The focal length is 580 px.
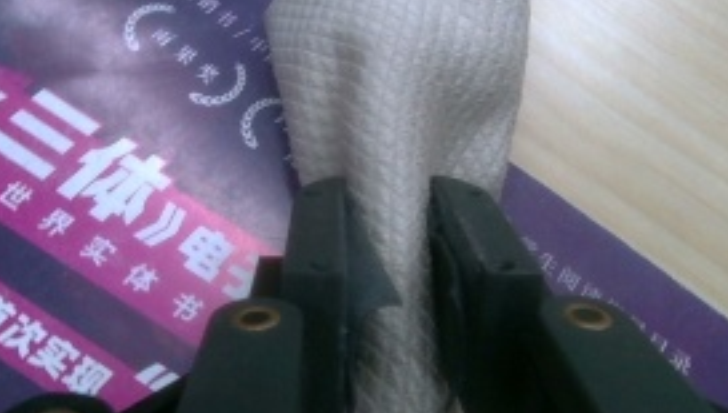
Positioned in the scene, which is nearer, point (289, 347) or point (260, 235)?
point (289, 347)

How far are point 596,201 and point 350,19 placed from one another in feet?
0.258

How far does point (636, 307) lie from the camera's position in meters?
0.122

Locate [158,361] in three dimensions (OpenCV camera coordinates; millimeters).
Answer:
(-36, 27, 100)

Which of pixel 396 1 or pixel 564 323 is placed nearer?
pixel 564 323

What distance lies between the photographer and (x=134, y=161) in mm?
113

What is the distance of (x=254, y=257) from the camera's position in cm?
11.1

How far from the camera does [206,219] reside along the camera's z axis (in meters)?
0.112

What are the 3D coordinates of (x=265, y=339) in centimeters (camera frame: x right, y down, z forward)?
(-1.1, 1.5, 6.4)

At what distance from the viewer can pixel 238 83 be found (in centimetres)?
12.5

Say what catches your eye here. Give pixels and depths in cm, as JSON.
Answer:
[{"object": "white cloth", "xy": [409, 67], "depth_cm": 9.6}]

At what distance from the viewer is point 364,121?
9.3 centimetres

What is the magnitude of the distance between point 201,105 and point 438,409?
0.254 feet

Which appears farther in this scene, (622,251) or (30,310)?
(622,251)

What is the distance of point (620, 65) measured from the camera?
162 mm

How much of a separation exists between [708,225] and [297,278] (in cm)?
11.7

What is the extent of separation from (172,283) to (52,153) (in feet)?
0.119

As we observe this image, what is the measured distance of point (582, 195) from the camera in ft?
0.462
